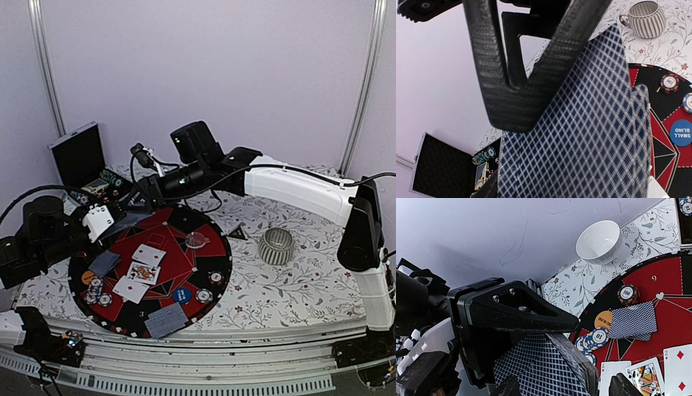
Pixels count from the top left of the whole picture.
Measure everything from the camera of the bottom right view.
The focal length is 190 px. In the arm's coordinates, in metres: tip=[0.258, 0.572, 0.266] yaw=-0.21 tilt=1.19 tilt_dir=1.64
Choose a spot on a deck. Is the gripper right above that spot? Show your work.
Deck: at (545, 377)
Where the gripper would land: (565, 383)
Error right in the image: about -0.017 m
Error up in the image: about 0.006 m
Image right, in the arm's axes = (cos(yaw), sin(yaw)) = (cos(-0.21), sin(-0.21)) = (0.978, -0.208)
Image up, in the arm's axes = (-sin(yaw), cos(yaw)) = (0.208, 0.978)
Move = error right * image right + error up * image up = -0.017 * (0.978, -0.208) + 0.006 * (0.208, 0.978) = (-0.015, 0.009) m
Goal = tip + move = (0.258, 0.572) + (-0.015, 0.009) = (0.243, 0.581) m
Length of the move = sqrt((-0.015)^2 + 0.009^2) = 0.017 m
Lined up (within 0.02 m)? 0.017 < 0.02, so yes
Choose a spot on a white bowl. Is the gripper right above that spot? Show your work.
White bowl: at (599, 241)
Where the gripper would land: (565, 383)
Error right in the image: about -0.025 m (measured in the arm's xy plane; from this camera angle, the point appears right of the landing spot)
Error up in the image: about 0.351 m
Image right, in the arm's axes = (cos(yaw), sin(yaw)) = (cos(-0.21), sin(-0.21)) = (0.978, -0.208)
Image up, in the arm's axes = (-sin(yaw), cos(yaw)) = (0.208, 0.978)
Move = error right * image right + error up * image up = -0.025 * (0.978, -0.208) + 0.351 * (0.208, 0.978) = (0.049, 0.348) m
Goal = tip + move = (0.258, 0.572) + (0.049, 0.348) = (0.307, 0.920) m
Length of the move = sqrt(0.049^2 + 0.348^2) = 0.351 m
Lined up (within 0.02 m)? 0.351 >= 0.02, so no
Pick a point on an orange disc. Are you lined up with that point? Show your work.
Orange disc: at (604, 320)
Where the gripper would land: (565, 383)
Error right in the image: about -0.062 m (measured in the arm's xy plane; from this camera angle, the point appears right of the landing spot)
Error up in the image: about 0.158 m
Image right, in the arm's axes = (cos(yaw), sin(yaw)) = (cos(-0.21), sin(-0.21)) = (0.978, -0.208)
Image up, in the arm's axes = (-sin(yaw), cos(yaw)) = (0.208, 0.978)
Move = error right * image right + error up * image up = -0.062 * (0.978, -0.208) + 0.158 * (0.208, 0.978) = (-0.028, 0.167) m
Goal = tip + move = (0.258, 0.572) + (-0.028, 0.167) = (0.230, 0.739) m
Length of the move = sqrt((-0.028)^2 + 0.167^2) = 0.169 m
Lined up (within 0.02 m)? 0.169 >= 0.02, so no
